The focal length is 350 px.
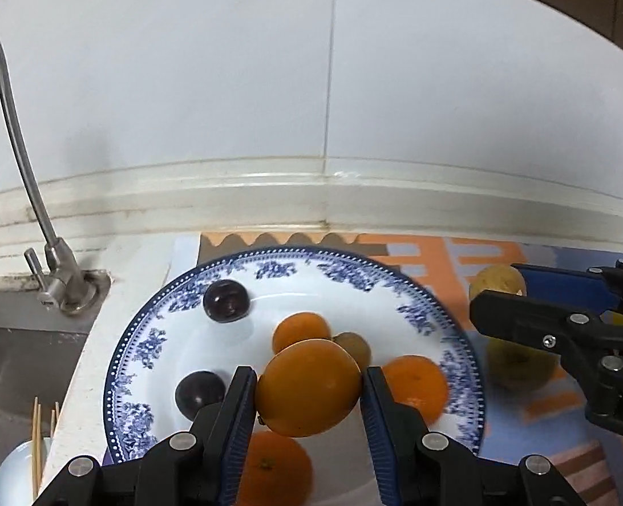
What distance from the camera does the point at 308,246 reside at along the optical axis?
0.887 feet

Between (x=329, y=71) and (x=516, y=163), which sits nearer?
(x=329, y=71)

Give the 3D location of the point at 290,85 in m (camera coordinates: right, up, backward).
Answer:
(-0.016, 0.135, -0.258)

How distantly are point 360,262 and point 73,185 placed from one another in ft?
0.919

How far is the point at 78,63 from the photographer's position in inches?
8.57

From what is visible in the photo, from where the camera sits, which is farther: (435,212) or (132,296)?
(435,212)

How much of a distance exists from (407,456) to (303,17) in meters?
0.276

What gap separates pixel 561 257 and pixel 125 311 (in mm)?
408

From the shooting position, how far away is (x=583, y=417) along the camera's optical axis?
6.42 inches

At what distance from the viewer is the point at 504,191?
1.044 ft

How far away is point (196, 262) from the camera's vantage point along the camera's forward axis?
268mm

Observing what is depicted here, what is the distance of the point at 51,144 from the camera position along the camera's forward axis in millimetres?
257

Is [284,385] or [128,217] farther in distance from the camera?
[128,217]

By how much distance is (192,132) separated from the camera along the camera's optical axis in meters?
0.274

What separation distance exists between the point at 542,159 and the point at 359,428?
32.2 cm

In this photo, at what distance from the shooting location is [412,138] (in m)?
0.292

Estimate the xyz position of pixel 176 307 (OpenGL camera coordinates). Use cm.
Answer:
(-9.0, -3.5, -21.9)

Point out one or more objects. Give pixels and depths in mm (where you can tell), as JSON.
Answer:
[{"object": "green apple", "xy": [520, 367], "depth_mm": 168}, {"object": "white tiled wall", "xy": [312, 100], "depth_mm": 267}, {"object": "small greenish fruit", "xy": [354, 348]}, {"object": "blue-patterned white plate", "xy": [130, 356], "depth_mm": 183}]
